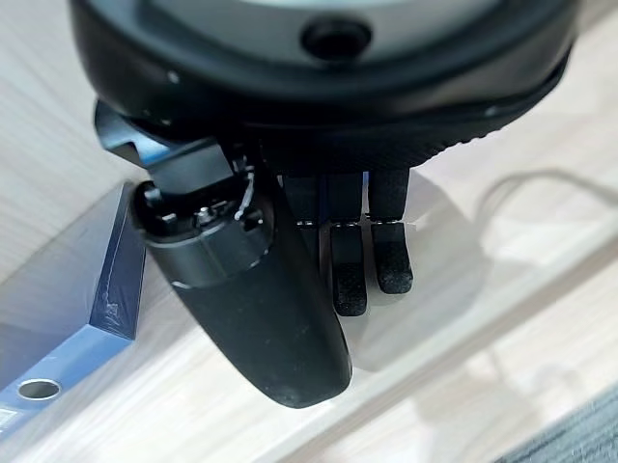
Is point column 85, row 343 more than 50 cm from where the picture was taken? Write 1 for yes and 0 for no.
0
What's the range from the camera to point column 249, row 304 in cm?
around 6.5 cm
Estimate the distance from the camera to point column 64, row 388. Measure in cm.
around 24.0 cm
depth from camera for point column 72, row 184
Measure in cm.
around 33.5 cm
what depth is point column 197, row 372 at
Measure in cm.
around 19.4 cm
